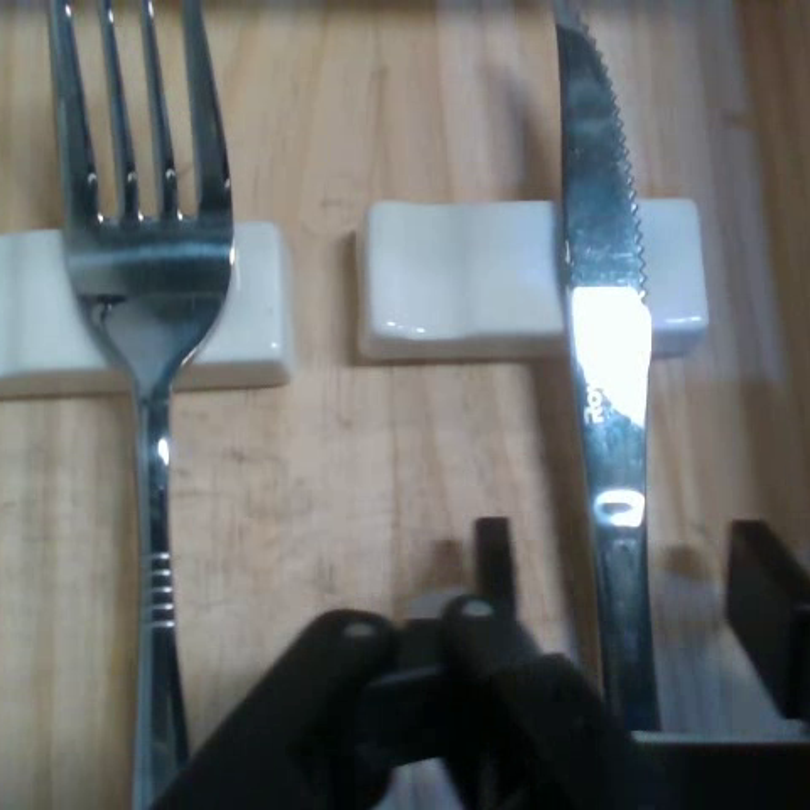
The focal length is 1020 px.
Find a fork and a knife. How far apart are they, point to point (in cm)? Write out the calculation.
Fork: at (149, 279), depth ~ 20.7 cm
Knife: at (610, 324), depth ~ 21.9 cm
Difference across the image ~ 9.5 cm
Depth difference = 21.9 - 20.7 = 1.2 cm
Total distance = sqrt(difference across the image**2 + depth difference**2) = sqrt(9.5**2 + 1.2**2) = 9.6 cm
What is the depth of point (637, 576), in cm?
21.2
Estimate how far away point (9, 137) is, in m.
0.235
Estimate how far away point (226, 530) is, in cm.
21.8
